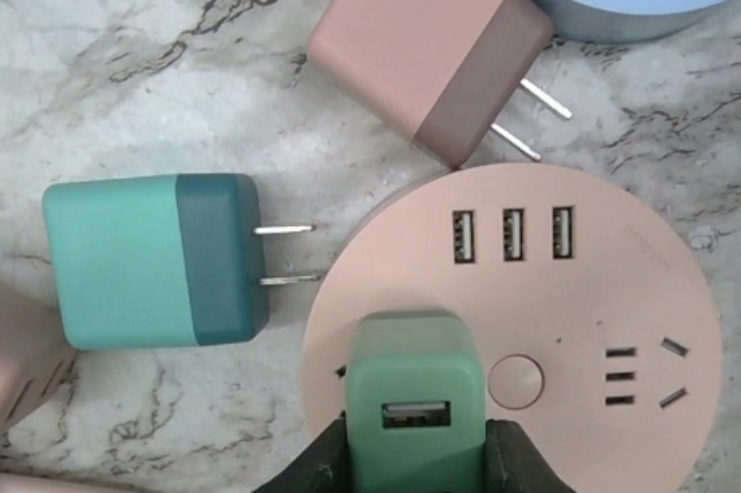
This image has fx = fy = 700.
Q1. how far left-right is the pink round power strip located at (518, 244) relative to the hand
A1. Right: 2.2 cm.

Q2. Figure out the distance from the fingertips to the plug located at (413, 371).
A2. 2.7 cm.

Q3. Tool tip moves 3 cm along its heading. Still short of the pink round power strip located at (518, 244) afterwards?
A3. Yes.

